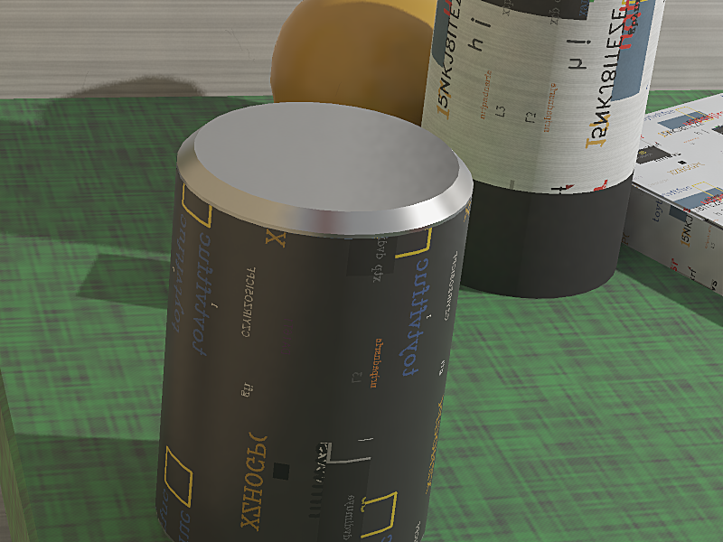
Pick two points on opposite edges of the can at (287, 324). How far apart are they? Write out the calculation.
Physical size: about 7.2 cm
Edge pixels: (167, 317), (451, 334)
Apparent size = sqrt((451 - 167)^2 + (334 - 317)^2) = 285 px
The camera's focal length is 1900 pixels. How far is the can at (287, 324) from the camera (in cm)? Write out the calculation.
Distance = focal length * physical size / apparent size = 1900 * 7.2 / 285 = 48.0 cm
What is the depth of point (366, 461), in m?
0.471
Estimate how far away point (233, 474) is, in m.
0.473
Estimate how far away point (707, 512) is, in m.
0.544
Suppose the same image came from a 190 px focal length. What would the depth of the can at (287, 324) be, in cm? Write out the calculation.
Distance = focal length * physical size / apparent size = 190 * 7.2 / 285 = 4.8 cm
